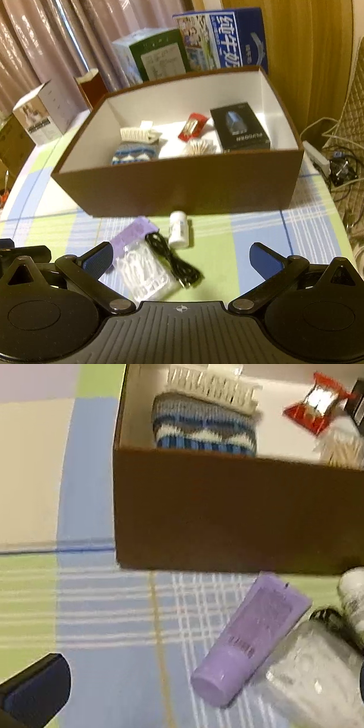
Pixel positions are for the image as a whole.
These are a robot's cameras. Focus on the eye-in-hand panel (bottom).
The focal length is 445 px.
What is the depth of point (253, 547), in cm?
30.0
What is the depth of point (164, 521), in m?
0.270
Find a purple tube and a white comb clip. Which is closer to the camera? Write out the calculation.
Purple tube: pixel (249, 643), depth ≈ 27.3 cm
White comb clip: pixel (213, 384), depth ≈ 38.2 cm
Comparison: 27.3 < 38.2
Answer: purple tube
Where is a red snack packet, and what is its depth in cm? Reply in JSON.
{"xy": [315, 405], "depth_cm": 41.5}
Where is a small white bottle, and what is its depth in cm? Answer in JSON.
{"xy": [362, 601], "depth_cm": 30.5}
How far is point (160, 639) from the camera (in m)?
0.293
